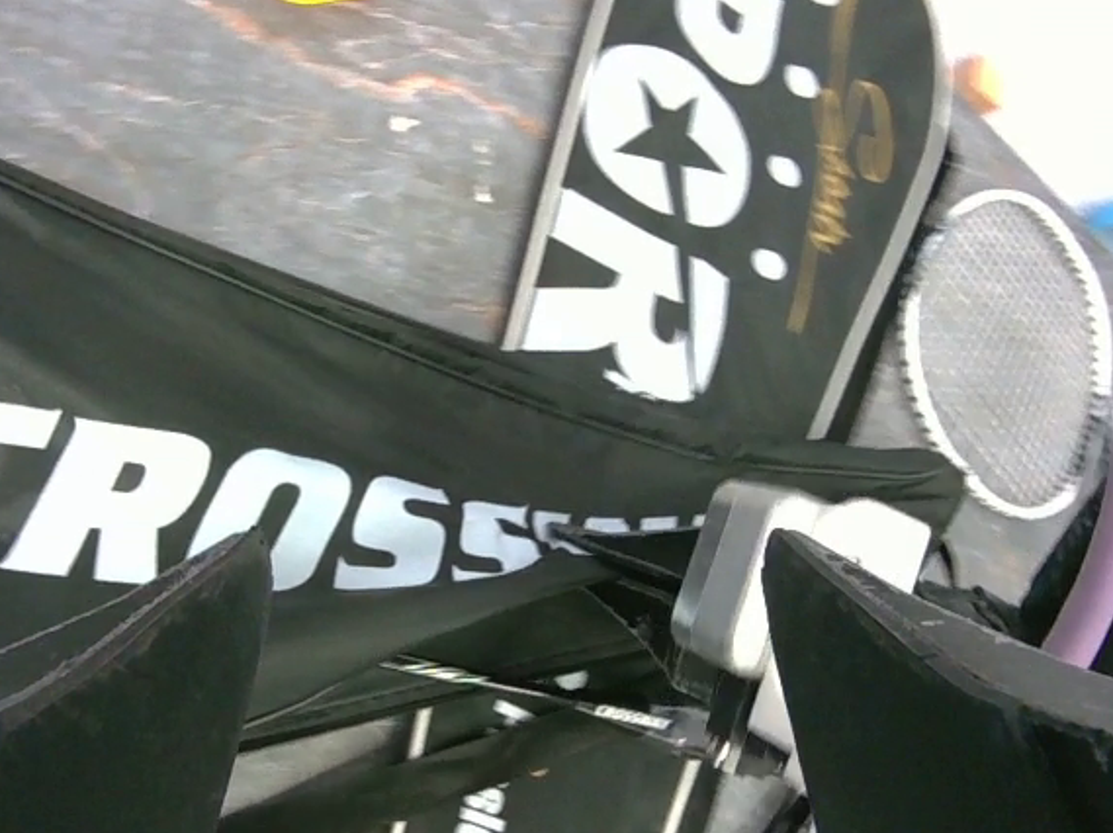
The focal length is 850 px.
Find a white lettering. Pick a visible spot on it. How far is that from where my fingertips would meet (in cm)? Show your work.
Where the fingertips would meet: at (516, 554), depth ≈ 14.9 cm
White lettering: at (79, 509), depth ≈ 28.1 cm
Forward = object depth - fingertip depth = 28.1 - 14.9 = 13.2 cm
Right of the fingertips ≈ -14.8 cm
Down from the fingertips ≈ 0.2 cm
Straight-line distance = sqrt(forward^2 + right^2 + down^2) = sqrt(13.2^2 + (-14.8)^2 + 0.2^2) = 19.8 cm
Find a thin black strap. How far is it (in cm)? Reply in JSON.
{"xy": [339, 806], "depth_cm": 30.6}
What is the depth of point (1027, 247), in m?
0.589
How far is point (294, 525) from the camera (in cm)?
30.7
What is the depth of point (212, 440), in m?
0.306
